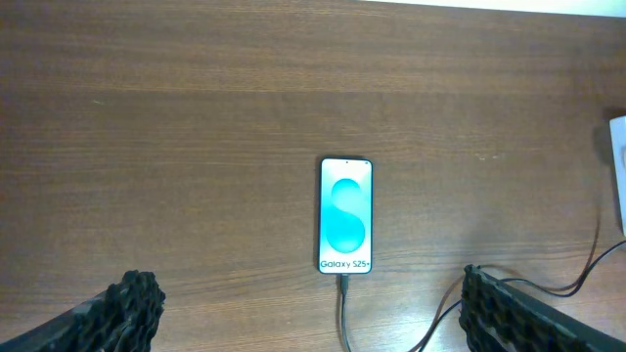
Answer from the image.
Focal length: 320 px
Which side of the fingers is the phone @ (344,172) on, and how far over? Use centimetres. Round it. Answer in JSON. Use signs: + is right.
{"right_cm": 4}
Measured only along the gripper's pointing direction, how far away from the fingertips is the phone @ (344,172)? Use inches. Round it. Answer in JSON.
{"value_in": 13}
